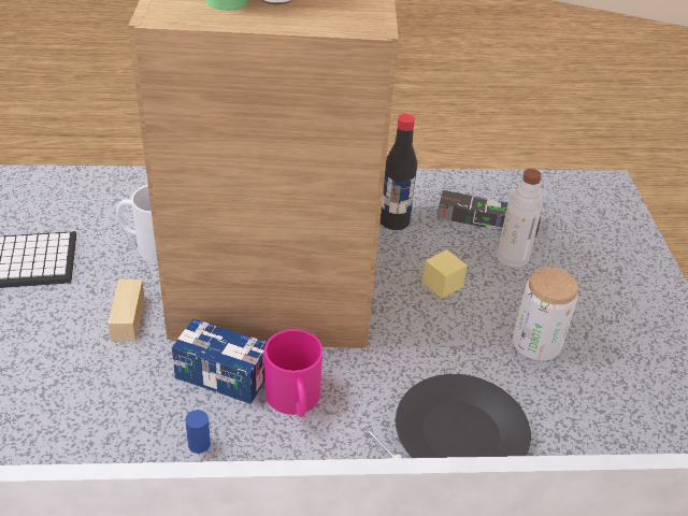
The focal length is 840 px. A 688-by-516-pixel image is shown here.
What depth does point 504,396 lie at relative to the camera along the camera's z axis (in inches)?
51.20

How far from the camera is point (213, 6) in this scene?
3.505 ft

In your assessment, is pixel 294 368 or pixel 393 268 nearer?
pixel 294 368

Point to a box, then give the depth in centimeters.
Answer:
(473, 210), 162.5 centimeters

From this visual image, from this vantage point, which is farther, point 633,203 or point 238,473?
point 633,203

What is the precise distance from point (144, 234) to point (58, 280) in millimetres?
164

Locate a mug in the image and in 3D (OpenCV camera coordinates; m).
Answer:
(292,385), at (-0.074, 0.186, 1.231)

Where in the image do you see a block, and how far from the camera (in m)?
[126, 311], 1.363 m

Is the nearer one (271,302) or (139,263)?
(271,302)

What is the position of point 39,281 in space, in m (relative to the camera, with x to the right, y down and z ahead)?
(-0.523, 0.040, 1.450)

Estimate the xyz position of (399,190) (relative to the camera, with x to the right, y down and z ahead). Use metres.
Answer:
(0.102, -0.124, 1.563)

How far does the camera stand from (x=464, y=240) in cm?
161.2

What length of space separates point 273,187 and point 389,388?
1.240ft

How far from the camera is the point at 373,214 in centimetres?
120.3

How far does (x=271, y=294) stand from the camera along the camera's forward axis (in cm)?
130.6

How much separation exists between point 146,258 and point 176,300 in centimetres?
23.2

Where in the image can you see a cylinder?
[198, 431]

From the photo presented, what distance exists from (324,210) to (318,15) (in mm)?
272

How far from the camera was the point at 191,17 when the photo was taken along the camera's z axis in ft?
3.433

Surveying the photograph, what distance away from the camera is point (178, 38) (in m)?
1.027

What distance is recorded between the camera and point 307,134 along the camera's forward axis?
1117 mm
